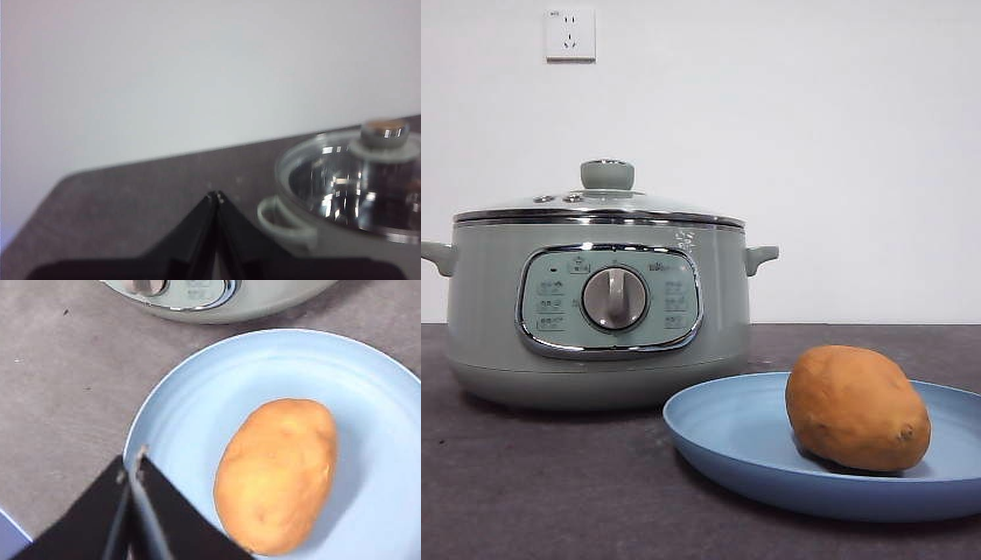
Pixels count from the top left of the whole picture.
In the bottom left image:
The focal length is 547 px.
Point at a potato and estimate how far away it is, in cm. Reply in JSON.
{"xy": [276, 476], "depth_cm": 29.0}
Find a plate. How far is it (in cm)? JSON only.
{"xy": [414, 440], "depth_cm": 33.6}
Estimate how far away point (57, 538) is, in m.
0.089
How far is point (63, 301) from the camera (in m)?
0.485
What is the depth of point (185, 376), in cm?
39.1
